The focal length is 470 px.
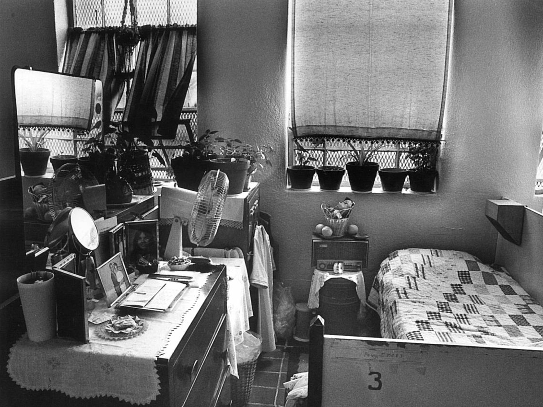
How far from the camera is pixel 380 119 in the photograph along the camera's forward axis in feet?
13.1

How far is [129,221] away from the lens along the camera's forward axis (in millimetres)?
2413

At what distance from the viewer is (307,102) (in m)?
4.02

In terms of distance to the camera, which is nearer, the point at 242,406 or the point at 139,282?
the point at 139,282

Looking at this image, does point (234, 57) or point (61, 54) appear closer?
point (61, 54)

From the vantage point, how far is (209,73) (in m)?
3.95

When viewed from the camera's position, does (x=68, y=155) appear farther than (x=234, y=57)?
No

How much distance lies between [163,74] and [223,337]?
2312mm

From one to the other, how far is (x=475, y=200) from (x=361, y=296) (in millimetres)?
1283

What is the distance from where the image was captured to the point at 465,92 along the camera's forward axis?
3.88 metres

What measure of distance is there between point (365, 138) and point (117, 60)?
7.03ft

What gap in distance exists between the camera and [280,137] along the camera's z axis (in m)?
4.01

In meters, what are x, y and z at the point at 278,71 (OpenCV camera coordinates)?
(0.06, -1.09, 3.90)

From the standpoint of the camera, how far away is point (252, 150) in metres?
3.55

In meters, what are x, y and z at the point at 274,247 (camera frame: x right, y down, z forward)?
(0.02, 0.37, 4.07)

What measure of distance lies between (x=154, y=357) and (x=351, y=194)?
9.12 ft

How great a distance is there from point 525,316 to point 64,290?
2717mm

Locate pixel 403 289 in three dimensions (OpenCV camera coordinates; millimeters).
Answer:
(940, 616, 3380)

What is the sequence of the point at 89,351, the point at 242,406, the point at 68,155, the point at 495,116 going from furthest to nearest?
the point at 495,116
the point at 242,406
the point at 68,155
the point at 89,351

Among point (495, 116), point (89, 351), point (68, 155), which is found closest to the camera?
point (89, 351)

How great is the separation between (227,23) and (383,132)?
1.58 meters

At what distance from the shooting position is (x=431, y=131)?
3.98 meters

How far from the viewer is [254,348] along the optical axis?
3.03 meters
